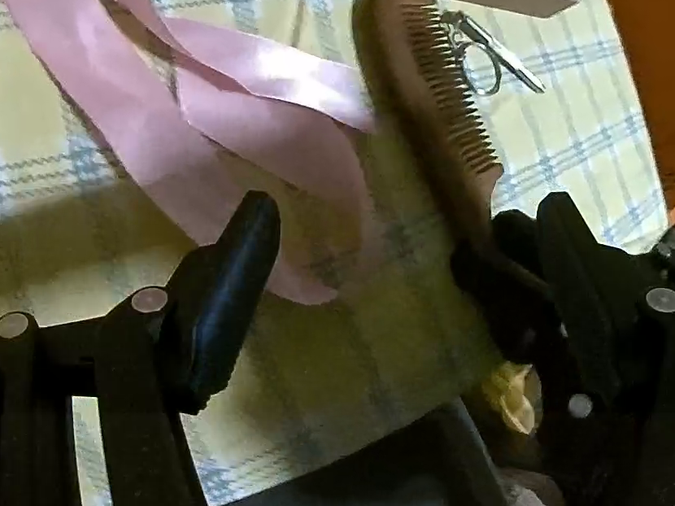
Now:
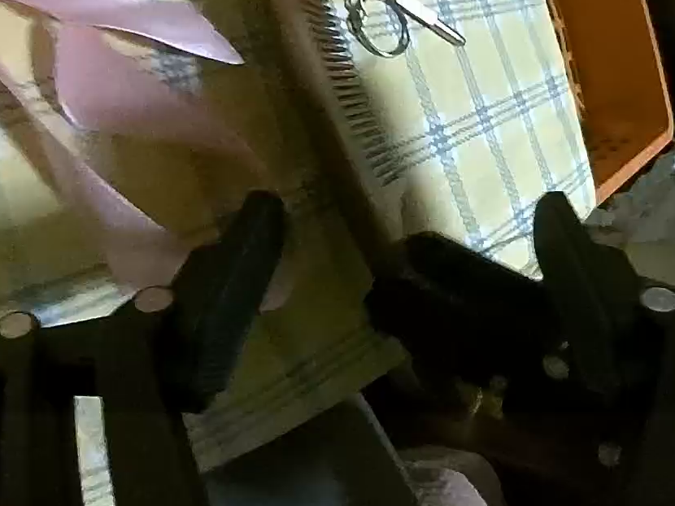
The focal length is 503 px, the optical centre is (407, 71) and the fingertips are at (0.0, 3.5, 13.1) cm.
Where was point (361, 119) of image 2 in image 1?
[480, 156]
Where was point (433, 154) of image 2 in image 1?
[542, 181]
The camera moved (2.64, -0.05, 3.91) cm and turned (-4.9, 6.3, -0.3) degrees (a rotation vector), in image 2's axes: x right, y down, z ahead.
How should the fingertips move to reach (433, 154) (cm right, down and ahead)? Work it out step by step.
In image 1: (542, 181)
Lens distortion: too large to triangulate
Depth by eye ≈ 18.2 cm
Right of the camera = (x - centre x) * depth / focal length = (433 - 407) * 18.2 / 503 = 0.9 cm
Down from the camera = (y - centre y) * depth / focal length = (154 - 71) * 18.2 / 503 = 3.0 cm
From the fingertips = (right, down, depth) - fingertips = (0.9, 3.0, 18.2) - (0.0, 3.5, 13.1) = (0.9, -0.5, 5.1) cm
Would closing now pinch that exact spot? no
